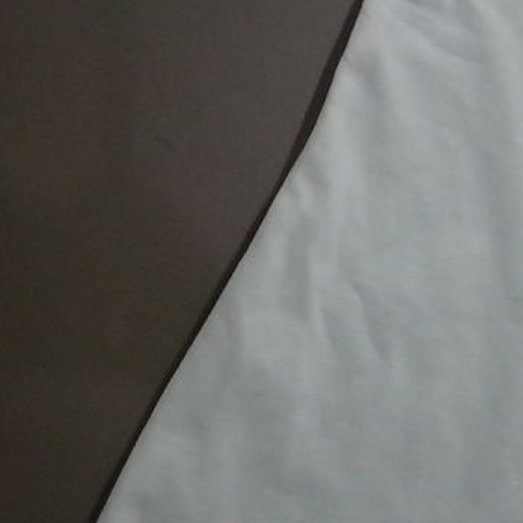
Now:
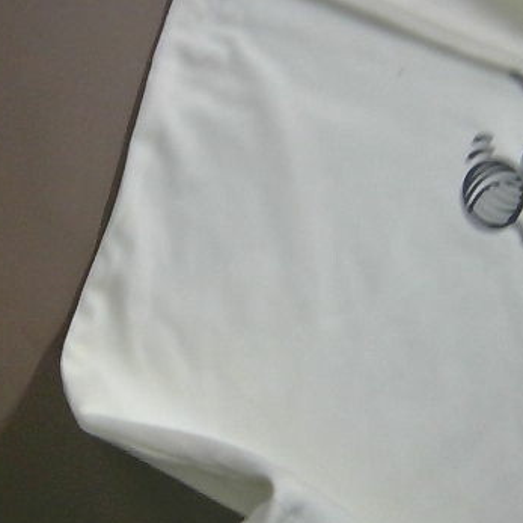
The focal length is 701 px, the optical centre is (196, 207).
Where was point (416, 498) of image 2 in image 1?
out of view
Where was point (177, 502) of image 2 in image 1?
out of view
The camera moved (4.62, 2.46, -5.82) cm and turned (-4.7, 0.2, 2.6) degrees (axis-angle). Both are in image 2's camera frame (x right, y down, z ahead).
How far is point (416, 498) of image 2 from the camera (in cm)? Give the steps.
In image 1: out of view, so can't triangulate
Depth ≈ 29.3 cm
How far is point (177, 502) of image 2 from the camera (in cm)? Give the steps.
In image 1: out of view, so can't triangulate
Depth ≈ 27.7 cm
